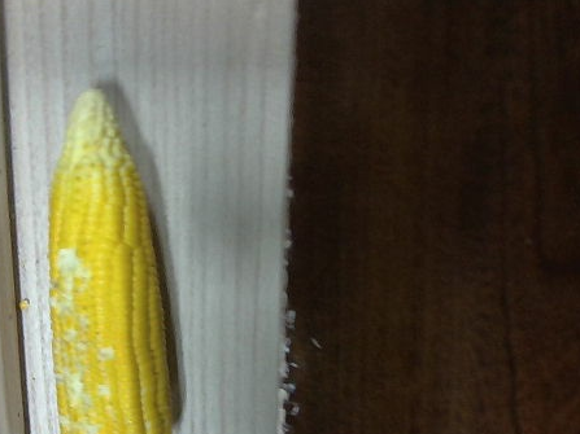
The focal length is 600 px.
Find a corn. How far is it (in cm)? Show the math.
Pixel: (105, 298)
Edge pixels: (50, 296), (159, 286)
Size in the image = sqrt((159 - 50)**2 + (296 - 286)**2) = 109 px
True size ~ 4.7 cm
Depth = focal length * true size / size in the image = 600 * 4.7 / 109 = 25.9 cm
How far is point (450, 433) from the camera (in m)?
0.226
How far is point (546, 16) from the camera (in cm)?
20.5
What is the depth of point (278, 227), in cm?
29.6
